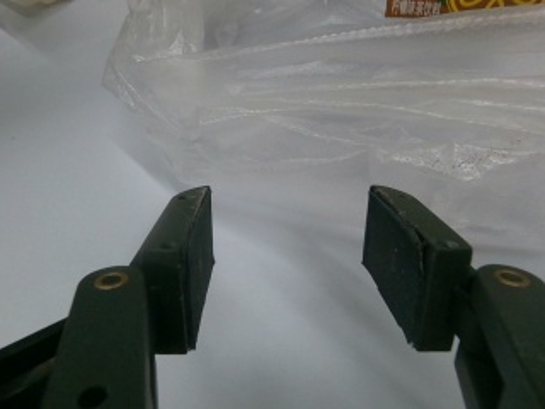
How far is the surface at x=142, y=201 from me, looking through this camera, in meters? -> 0.177 meters
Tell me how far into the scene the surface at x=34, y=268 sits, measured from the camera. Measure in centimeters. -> 17.1 centimeters
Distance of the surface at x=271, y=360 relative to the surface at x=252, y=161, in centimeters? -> 8.8 centimeters
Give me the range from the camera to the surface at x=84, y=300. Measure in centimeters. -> 6.3 centimeters
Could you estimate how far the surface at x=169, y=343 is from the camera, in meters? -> 0.074 meters
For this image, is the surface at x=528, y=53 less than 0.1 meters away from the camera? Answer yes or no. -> no
